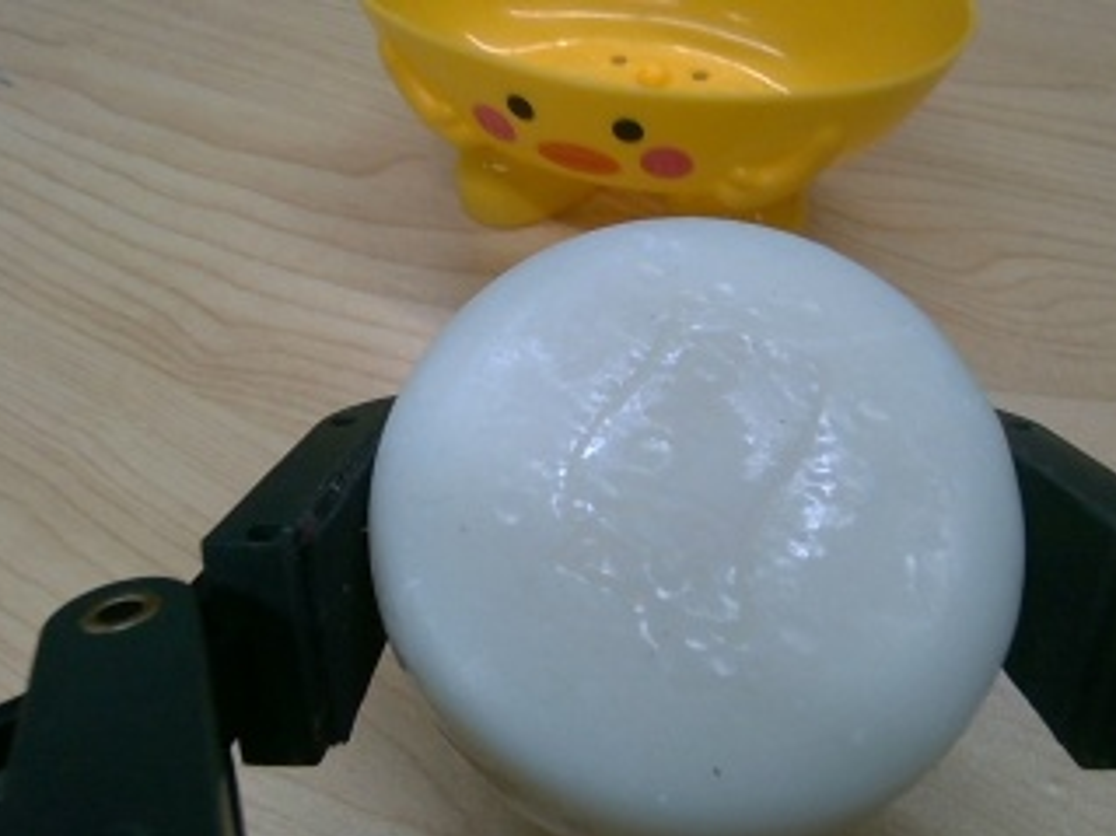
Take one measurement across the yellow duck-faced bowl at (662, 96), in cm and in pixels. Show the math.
Actual size: about 9.3 cm
Opposite edges: (418, 115), (904, 115)
Size in pixels = 904 - 418 = 486 px
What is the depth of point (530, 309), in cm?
7.9
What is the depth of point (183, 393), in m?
0.171
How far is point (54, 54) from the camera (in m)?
0.237
